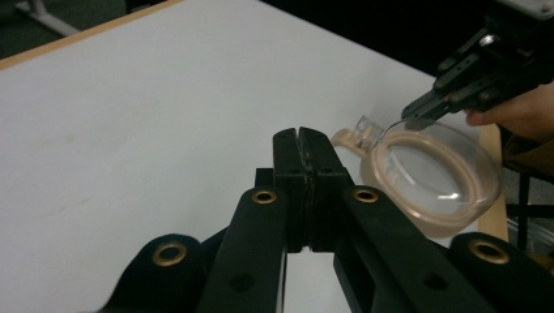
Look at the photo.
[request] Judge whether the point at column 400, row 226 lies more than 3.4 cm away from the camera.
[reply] yes
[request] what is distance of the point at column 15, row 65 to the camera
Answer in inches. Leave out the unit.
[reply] 11.9
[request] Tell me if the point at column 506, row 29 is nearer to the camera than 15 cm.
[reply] no
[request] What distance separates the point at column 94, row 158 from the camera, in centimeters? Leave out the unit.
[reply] 25.0
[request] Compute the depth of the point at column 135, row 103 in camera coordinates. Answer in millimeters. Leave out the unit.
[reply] 304
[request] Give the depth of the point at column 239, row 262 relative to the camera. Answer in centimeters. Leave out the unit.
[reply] 5.4
